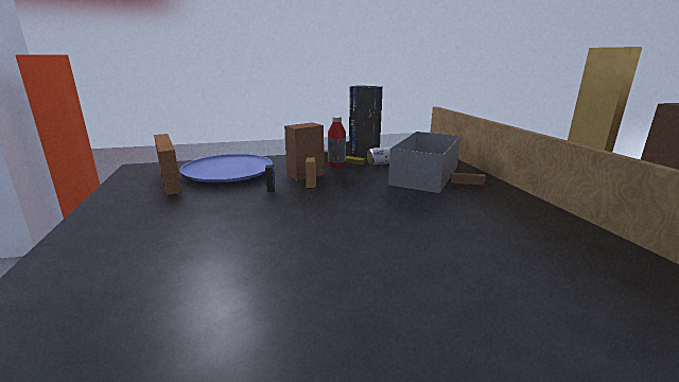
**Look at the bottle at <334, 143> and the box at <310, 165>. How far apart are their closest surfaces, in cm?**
15.6

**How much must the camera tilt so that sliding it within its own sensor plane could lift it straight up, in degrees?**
21

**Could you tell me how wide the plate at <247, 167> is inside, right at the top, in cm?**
25.3

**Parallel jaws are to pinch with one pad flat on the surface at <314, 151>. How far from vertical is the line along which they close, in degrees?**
90

